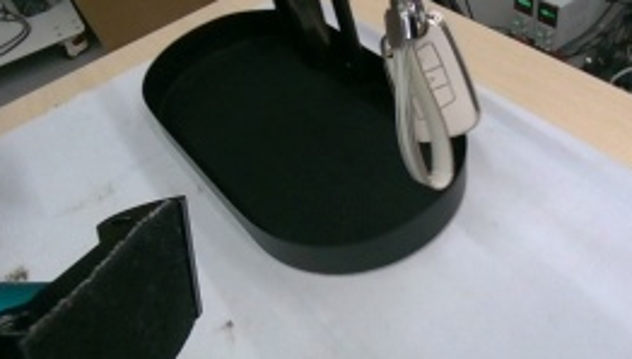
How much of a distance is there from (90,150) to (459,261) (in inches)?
12.03

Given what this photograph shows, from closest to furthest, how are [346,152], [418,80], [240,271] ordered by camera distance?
[418,80]
[240,271]
[346,152]

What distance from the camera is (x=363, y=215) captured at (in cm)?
32.7

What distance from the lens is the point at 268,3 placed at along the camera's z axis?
1.896 feet

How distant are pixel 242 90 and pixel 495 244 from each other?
9.88 inches

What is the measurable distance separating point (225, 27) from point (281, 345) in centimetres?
31.0

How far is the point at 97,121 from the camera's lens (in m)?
0.467

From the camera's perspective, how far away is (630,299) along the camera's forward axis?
0.818ft

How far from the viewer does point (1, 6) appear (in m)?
2.110

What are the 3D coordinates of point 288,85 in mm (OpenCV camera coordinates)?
(-21, -77, 438)

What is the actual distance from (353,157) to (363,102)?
6.0 centimetres

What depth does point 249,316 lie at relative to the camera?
30.0 centimetres

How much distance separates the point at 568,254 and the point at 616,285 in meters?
0.030

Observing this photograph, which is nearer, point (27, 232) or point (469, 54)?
point (27, 232)

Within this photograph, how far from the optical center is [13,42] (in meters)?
1.916

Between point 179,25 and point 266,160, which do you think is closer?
point 266,160

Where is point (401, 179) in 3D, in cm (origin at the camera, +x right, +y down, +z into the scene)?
(5.7, 0.0, 34.0)

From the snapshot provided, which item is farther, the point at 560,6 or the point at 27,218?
the point at 560,6

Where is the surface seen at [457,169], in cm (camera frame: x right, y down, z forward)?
(8.3, -0.6, 29.9)

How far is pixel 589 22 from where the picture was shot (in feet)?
4.541

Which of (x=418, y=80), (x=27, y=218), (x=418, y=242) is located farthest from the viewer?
(x=27, y=218)

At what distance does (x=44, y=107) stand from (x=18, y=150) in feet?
0.280

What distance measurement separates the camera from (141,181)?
0.400 m
